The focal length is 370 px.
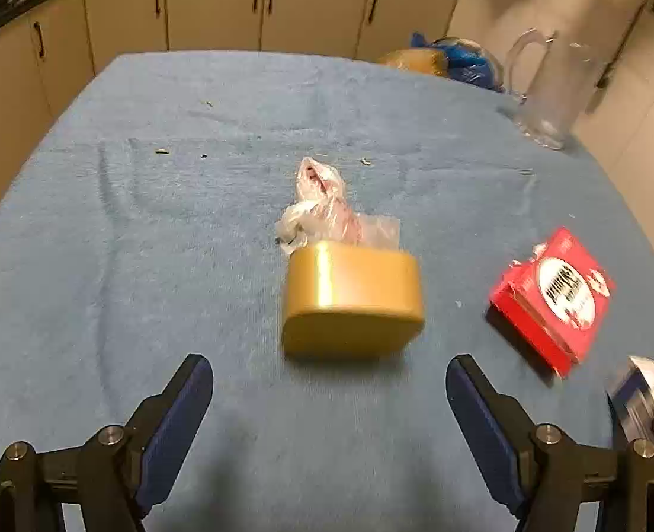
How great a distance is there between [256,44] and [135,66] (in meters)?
1.003

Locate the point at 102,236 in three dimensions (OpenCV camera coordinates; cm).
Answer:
(-15.3, -2.0, 21.3)

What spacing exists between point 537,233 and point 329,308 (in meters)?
0.244

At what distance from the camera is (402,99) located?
0.390 meters

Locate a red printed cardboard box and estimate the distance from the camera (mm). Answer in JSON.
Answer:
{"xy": [549, 303], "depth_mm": 210}

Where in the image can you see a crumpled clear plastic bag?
(326, 211)

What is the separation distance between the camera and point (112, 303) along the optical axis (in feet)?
0.615

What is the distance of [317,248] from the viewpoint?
156mm

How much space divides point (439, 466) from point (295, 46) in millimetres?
1409

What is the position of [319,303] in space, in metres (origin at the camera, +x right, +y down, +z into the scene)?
(-0.003, 0.015, 0.142)

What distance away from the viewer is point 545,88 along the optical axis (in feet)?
1.203

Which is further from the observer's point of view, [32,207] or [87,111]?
[87,111]

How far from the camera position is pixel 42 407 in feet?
0.462

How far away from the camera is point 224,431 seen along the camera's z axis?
160 millimetres

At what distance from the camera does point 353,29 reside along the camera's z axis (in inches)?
45.45

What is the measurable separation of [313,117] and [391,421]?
278 millimetres

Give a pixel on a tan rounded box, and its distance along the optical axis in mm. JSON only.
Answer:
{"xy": [352, 303], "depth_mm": 143}

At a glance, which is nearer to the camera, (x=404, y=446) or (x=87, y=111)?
(x=404, y=446)

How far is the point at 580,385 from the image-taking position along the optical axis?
202 millimetres
